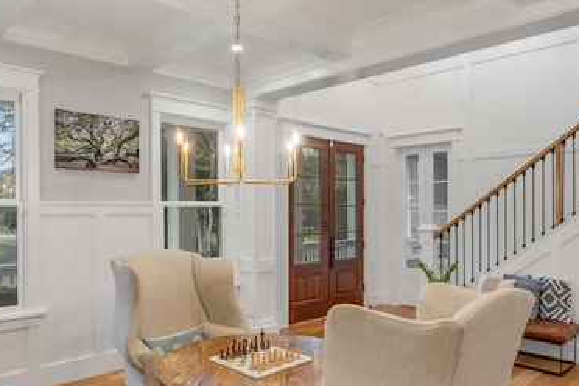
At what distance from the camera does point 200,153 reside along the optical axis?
4.79 meters

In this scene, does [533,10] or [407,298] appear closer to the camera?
[533,10]

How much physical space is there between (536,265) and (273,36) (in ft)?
10.7

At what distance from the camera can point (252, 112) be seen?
4.86 meters

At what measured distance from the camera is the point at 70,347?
3713 mm

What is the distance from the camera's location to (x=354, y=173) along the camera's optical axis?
638 cm

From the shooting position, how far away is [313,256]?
581 centimetres

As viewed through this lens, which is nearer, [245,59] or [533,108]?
[245,59]

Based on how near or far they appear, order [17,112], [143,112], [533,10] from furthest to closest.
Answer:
[143,112]
[17,112]
[533,10]

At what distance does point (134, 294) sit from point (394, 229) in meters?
4.53

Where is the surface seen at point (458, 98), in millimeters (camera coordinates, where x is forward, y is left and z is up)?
(5889, -2068, 1151)

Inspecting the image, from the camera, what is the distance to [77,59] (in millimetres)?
3822

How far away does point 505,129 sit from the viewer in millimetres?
5475

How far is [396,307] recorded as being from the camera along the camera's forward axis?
6398 millimetres

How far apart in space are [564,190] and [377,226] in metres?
2.35

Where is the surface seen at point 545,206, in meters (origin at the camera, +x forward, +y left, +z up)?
(5.01, -2.68, -0.14)

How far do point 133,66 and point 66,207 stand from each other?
4.35ft

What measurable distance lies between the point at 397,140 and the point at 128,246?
12.9 feet

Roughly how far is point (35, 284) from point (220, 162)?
2095 mm

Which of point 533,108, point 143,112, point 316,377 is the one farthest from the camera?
point 533,108

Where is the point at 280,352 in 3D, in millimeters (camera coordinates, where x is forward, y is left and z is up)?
(2259, 44, -775)

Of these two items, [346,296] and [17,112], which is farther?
[346,296]

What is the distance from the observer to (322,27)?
11.4 ft
